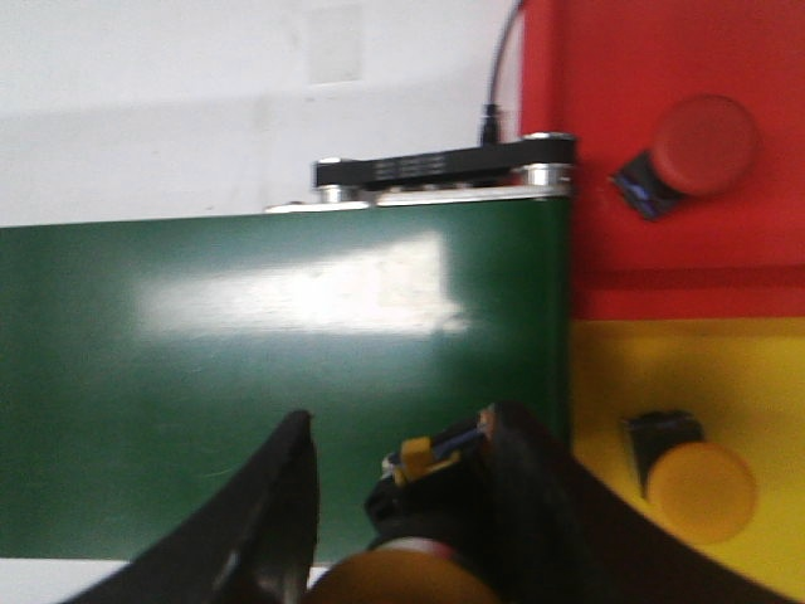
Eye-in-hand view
If this photo were rotated 180 degrees, would the red button at (706, 139) end up right of centre? Format: JSON
Answer: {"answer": "no"}
If you cropped rows off the top of the photo one at a time, which of the yellow button at (699, 490) or the red button at (706, 139) would disappear first? Format: JSON
Answer: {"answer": "the red button"}
To blur out the red button at (706, 139) for privacy, which half of the image can stay sharp, left or right? Format: JSON
Answer: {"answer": "left"}
Which of the yellow button at (699, 490) or the red button at (706, 139) leaves more empty space between itself and the bottom of the image? Format: JSON
Answer: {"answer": "the red button"}
Someone directly in front of the camera, looking back at it, wants to face the yellow button at (699, 490). Should they turn left or right? Format: JSON
Answer: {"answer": "left"}
